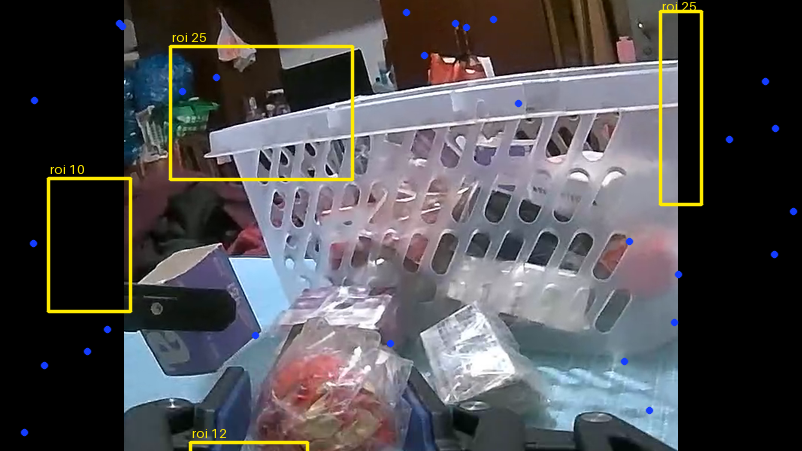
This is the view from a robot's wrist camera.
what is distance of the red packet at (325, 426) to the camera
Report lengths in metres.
0.115
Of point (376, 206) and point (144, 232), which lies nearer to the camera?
point (376, 206)
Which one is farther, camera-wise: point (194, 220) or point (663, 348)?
point (194, 220)
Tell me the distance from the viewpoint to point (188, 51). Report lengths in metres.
3.239
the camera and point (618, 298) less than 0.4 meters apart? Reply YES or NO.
YES.
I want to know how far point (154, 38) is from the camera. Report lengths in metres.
3.368
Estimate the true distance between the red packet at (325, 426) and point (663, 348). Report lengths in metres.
0.199
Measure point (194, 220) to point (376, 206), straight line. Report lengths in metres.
0.992
